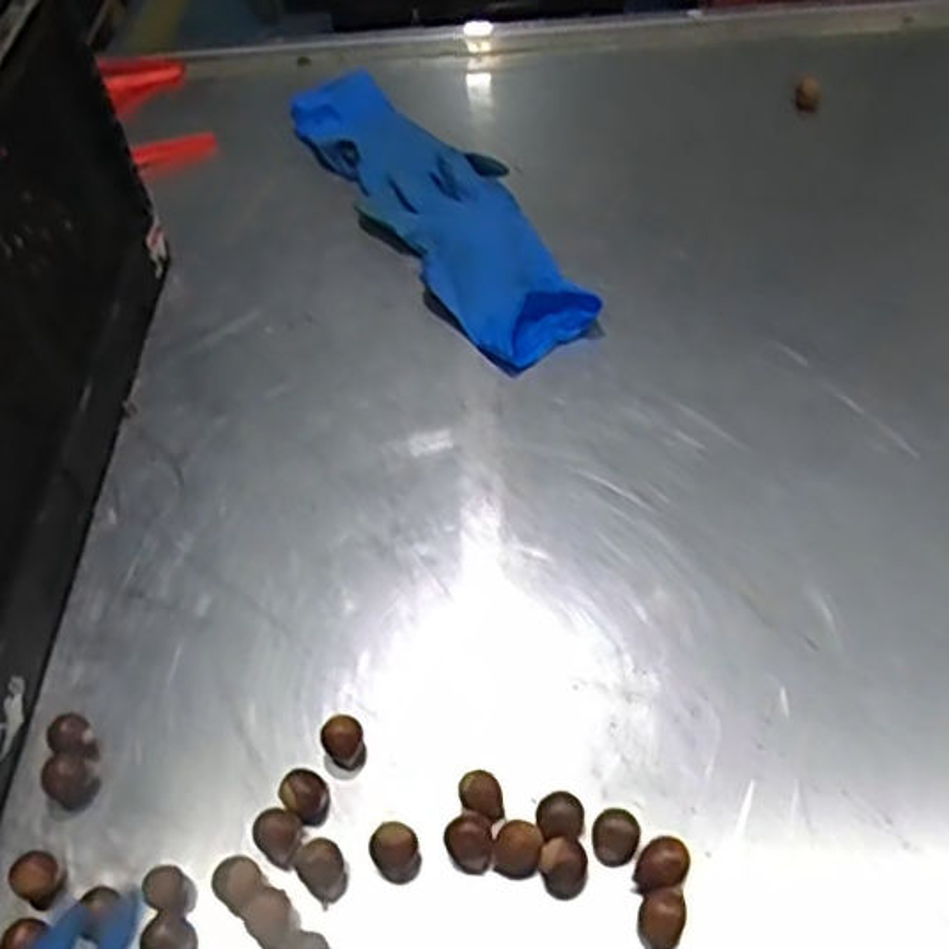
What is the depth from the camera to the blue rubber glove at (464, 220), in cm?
77.1
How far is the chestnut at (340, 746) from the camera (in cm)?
50.6
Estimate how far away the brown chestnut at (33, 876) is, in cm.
47.0
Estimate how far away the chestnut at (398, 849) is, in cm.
46.8
